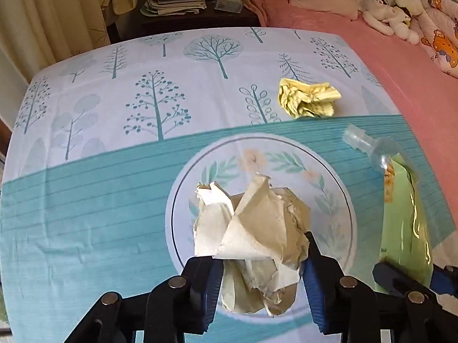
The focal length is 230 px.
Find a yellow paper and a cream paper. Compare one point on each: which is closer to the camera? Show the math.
Yellow paper: pixel (300, 99), depth ≈ 25.5 cm
Cream paper: pixel (256, 229), depth ≈ 8.4 cm
Comparison: 8.4 < 25.5
Answer: cream paper
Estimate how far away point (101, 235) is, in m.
0.18
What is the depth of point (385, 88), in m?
0.60
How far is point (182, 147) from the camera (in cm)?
24.1
